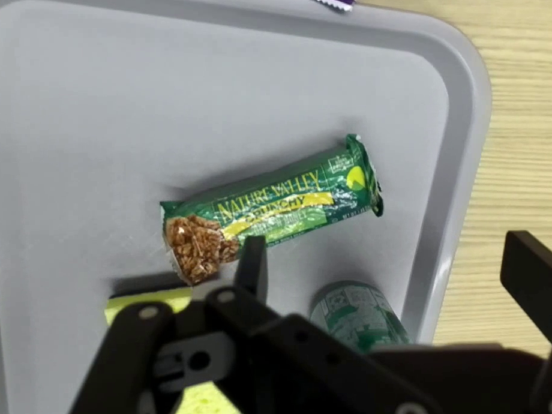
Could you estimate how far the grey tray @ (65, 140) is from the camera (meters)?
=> 0.253 meters
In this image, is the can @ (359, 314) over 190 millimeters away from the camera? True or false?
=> True
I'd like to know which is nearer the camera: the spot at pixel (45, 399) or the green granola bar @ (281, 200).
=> The green granola bar @ (281, 200)
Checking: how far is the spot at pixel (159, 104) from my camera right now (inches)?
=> 9.8 inches
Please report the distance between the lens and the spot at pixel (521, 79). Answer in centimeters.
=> 26.2 centimeters
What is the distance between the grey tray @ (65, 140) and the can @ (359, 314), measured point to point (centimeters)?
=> 19.5 centimeters
